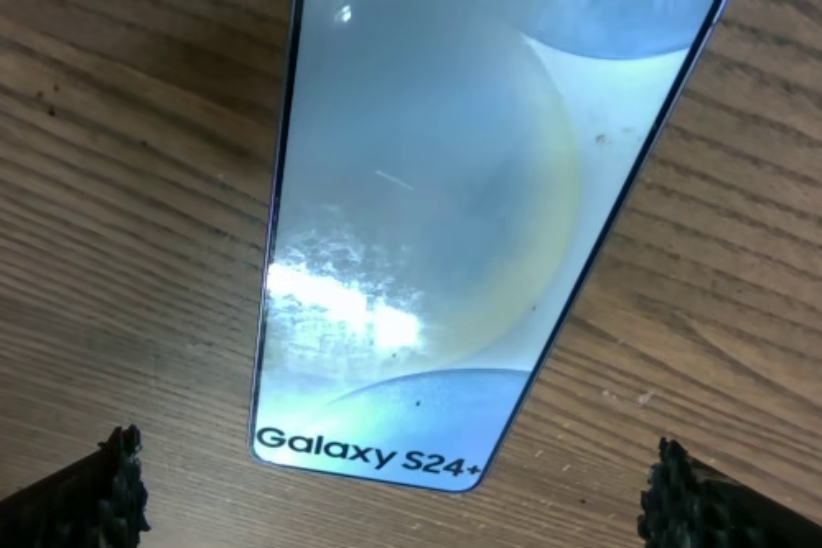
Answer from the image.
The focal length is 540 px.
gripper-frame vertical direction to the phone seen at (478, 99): up
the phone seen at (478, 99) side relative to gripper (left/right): right
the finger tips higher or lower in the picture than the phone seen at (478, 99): lower
